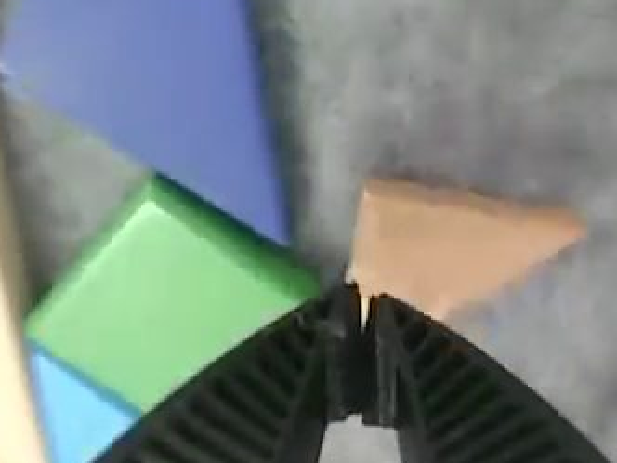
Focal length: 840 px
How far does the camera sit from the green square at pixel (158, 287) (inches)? 5.2 in
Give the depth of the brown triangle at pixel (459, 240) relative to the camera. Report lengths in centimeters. 12.4 cm
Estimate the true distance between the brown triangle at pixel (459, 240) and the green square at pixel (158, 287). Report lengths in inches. 1.8 in
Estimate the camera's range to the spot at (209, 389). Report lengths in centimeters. 10.4 cm
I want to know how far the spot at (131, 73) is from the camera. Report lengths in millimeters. 118 mm
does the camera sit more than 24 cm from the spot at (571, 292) no
